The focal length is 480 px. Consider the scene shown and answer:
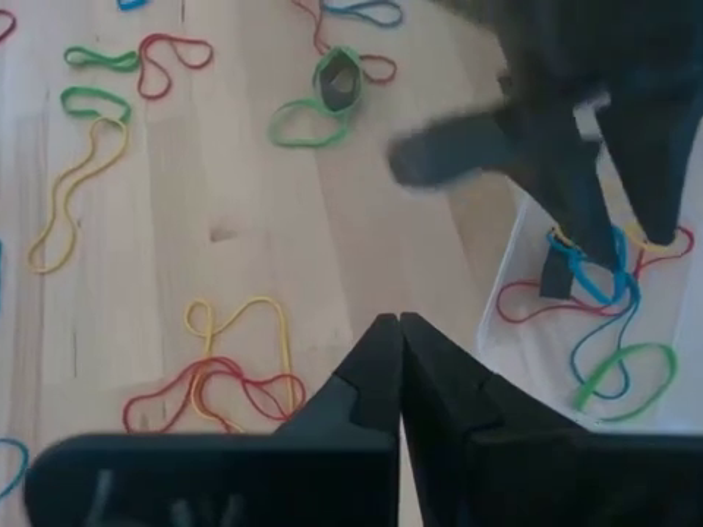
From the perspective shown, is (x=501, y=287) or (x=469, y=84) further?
(x=469, y=84)

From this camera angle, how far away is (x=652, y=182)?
0.231m

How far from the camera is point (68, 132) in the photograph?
0.422 m

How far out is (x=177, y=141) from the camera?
0.408 metres

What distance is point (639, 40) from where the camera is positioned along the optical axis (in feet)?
0.563

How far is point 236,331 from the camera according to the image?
1.142 ft

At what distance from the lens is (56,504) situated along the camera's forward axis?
36mm

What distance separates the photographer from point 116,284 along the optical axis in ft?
1.209

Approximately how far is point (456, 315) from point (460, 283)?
0.024 meters

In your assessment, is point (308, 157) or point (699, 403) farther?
point (308, 157)

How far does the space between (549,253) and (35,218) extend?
0.410m

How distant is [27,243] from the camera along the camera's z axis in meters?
0.387

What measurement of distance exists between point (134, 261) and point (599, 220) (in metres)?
0.326

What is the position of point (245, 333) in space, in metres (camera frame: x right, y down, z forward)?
(-0.078, 0.051, 0.347)

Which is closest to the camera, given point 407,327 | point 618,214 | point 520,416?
point 520,416

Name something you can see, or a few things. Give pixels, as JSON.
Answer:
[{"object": "rubber bands", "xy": [599, 299]}]

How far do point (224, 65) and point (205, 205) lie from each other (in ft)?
0.468

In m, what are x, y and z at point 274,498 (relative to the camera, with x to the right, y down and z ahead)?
(-0.006, 0.018, 0.036)
